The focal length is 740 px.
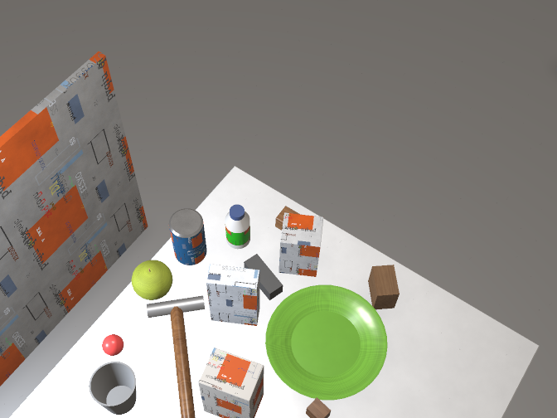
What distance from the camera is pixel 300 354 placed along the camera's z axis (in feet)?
4.69

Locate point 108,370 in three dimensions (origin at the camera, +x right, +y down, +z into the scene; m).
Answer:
(-0.303, 0.287, 1.339)

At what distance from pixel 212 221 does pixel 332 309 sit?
0.32m

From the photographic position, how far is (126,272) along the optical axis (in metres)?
2.23

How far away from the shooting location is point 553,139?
99.55 inches

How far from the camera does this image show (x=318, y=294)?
1486mm

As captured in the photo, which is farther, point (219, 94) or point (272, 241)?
point (219, 94)

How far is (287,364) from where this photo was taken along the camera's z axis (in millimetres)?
1412

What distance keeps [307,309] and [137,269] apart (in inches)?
13.48

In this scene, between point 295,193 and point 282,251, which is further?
point 295,193

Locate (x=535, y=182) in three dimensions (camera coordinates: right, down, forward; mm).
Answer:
(852, -89, 2433)

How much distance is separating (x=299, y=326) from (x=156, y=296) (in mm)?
285

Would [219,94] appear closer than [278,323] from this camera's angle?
No

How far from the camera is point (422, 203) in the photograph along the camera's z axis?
2378mm

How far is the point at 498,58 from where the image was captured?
272.4cm

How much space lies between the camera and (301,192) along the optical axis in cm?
238.9

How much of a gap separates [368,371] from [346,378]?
43 mm
